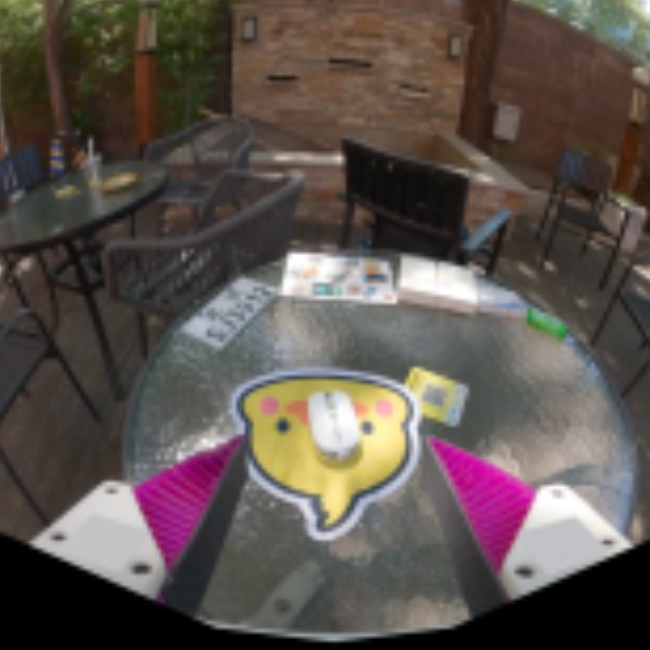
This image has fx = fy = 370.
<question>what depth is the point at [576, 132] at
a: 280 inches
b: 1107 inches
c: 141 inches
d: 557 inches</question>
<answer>c</answer>
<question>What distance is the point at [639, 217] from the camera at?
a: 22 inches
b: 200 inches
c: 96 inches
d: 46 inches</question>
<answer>c</answer>
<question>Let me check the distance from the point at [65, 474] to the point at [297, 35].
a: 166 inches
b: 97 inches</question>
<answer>a</answer>
